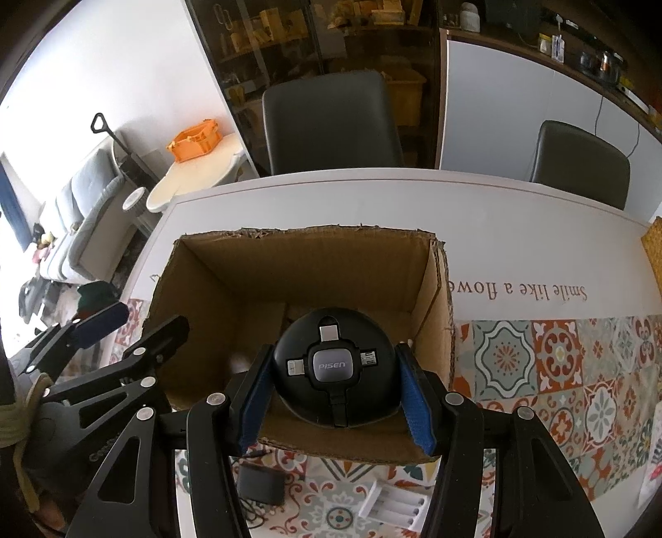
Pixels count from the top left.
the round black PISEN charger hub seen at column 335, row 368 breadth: 5.3cm
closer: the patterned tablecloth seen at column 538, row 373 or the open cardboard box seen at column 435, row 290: the open cardboard box
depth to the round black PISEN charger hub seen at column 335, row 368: 9.6cm
